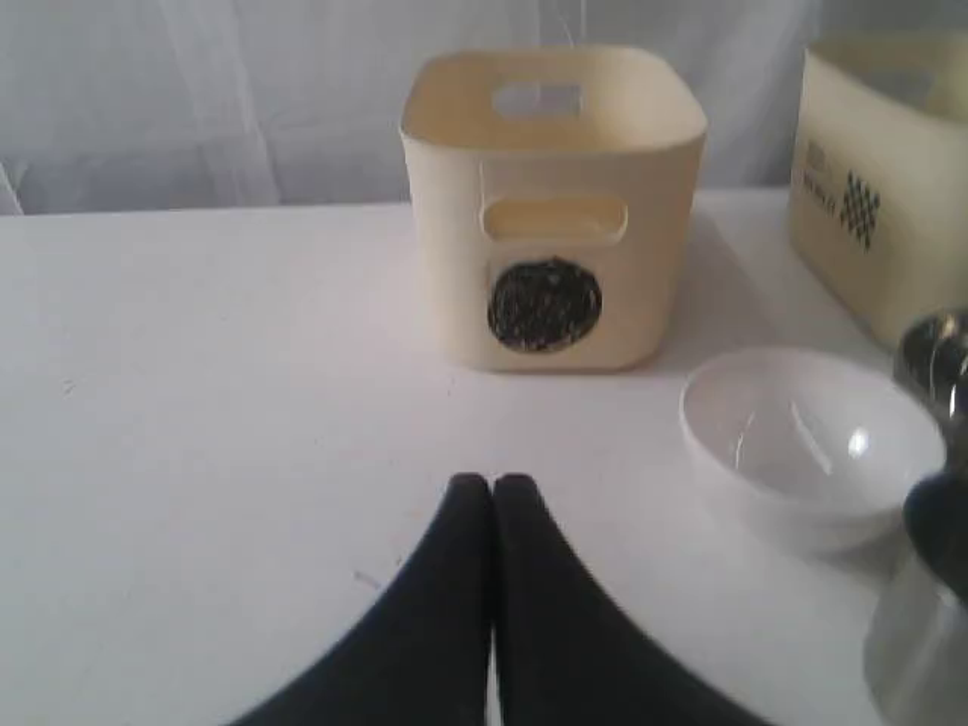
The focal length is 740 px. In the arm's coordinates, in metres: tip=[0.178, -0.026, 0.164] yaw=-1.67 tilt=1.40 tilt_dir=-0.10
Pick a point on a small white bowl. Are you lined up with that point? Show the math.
Small white bowl: pixel (808, 437)
Going straight down, the gripper lands: below the image
Gap right in the image ≈ 0.172 m
Gap up in the image ≈ 0.226 m
Image right, in the arm's axes = (cos(yaw), sin(yaw)) = (cos(-1.67), sin(-1.67)) = (-0.099, -0.995)
Image up, in the arm's axes = (-sin(yaw), cos(yaw)) = (0.995, -0.099)
Move = gap right × image right + gap up × image up = 0.172 × (-0.099, -0.995) + 0.226 × (0.995, -0.099) = (0.208, -0.194) m
New position = tip + move = (0.178, -0.026) + (0.208, -0.194) = (0.386, -0.220) m
Length of the move = √(0.208² + (-0.194)²) = 0.284 m
Lined up (within 0.02 m)? 0.284 ≥ 0.02, so no
